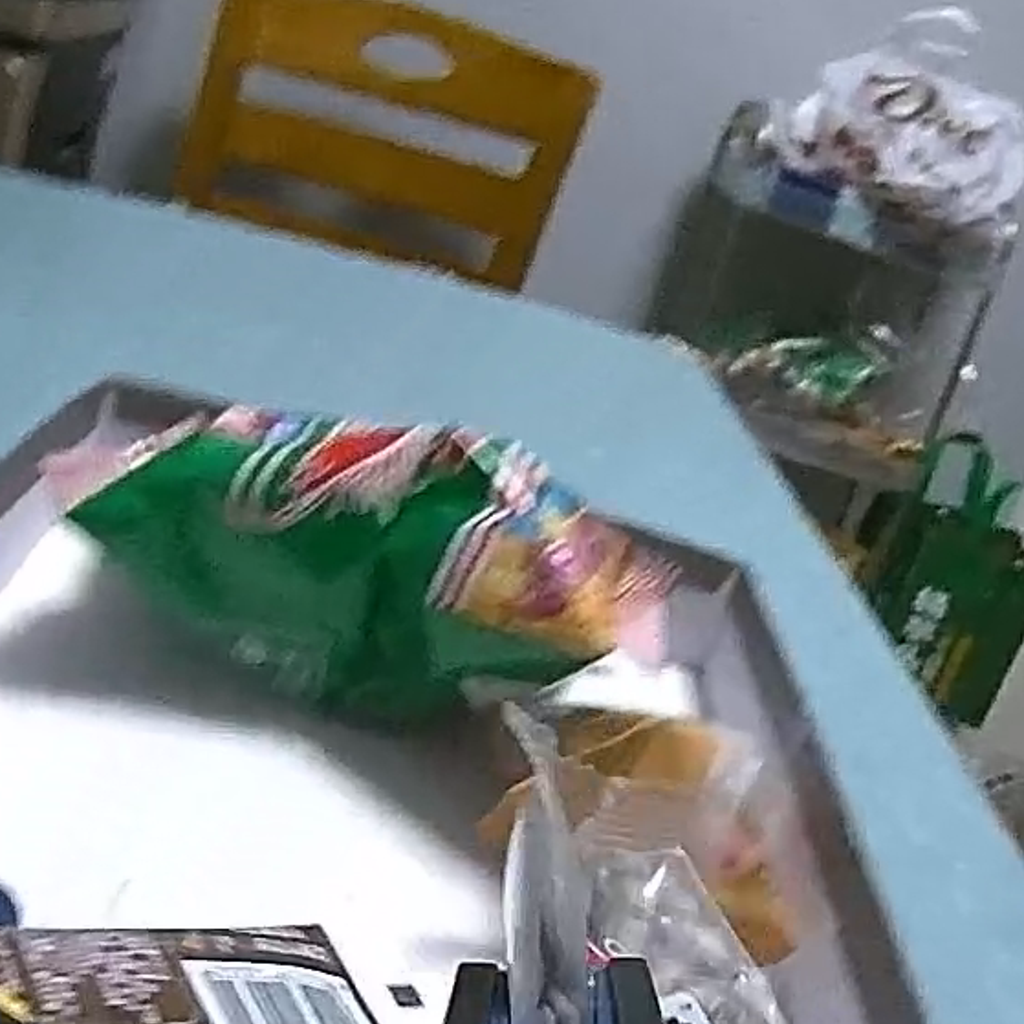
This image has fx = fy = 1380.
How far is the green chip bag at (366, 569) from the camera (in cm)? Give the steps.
Physical span ≈ 12.3 cm
Edge pixels: (100, 543), (661, 598)
Span in the image = √((661 - 100)² + (598 - 543)²) = 564 px
Distance from the camera = focal length × physical span / span in the image = 1380 × 12.3 / 564 = 30.1 cm
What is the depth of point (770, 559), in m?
0.534
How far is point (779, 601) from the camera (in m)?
0.499
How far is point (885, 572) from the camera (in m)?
1.757
